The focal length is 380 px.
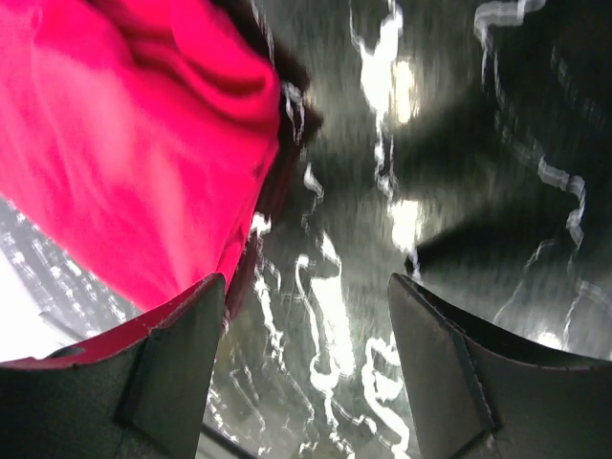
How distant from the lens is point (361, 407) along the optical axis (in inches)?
8.77

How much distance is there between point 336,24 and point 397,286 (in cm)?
9.1

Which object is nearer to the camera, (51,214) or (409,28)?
(409,28)

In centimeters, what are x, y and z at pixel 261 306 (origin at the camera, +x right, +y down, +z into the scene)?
(-3.0, 4.5, 23.1)

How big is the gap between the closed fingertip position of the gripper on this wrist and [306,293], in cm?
5.1

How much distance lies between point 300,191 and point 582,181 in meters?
0.101

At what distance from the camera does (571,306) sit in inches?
4.74

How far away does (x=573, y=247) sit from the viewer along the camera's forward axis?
0.366 ft

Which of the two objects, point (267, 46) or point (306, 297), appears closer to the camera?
point (267, 46)

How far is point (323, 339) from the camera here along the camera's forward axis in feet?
0.690

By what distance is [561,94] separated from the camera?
0.313ft

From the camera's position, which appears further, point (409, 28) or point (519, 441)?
point (409, 28)

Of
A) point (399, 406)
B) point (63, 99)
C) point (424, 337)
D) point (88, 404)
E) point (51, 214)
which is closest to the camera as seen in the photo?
point (88, 404)

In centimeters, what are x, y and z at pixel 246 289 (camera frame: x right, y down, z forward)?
(-3.9, 3.4, 23.1)

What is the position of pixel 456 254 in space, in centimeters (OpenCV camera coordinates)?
(5.3, 0.8, 13.6)

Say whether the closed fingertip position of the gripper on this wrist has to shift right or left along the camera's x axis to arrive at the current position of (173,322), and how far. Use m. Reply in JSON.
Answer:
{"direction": "left", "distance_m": 0.033}

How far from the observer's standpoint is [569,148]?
0.100 meters

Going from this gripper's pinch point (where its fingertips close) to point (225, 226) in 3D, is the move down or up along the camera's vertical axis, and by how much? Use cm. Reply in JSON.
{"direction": "up", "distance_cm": 2.3}

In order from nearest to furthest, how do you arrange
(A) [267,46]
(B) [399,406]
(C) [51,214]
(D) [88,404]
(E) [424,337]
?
(D) [88,404] → (E) [424,337] → (A) [267,46] → (B) [399,406] → (C) [51,214]

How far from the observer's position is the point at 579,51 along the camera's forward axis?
3.51 inches

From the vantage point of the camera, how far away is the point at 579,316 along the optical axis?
120mm

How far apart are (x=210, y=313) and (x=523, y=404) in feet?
0.319

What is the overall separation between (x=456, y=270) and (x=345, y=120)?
6.8 cm

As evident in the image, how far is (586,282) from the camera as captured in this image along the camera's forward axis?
11.4cm

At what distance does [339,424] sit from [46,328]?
0.745 meters

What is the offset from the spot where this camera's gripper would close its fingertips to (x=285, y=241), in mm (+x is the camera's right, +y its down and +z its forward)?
(-10, -15, 38)

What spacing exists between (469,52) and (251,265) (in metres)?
0.153
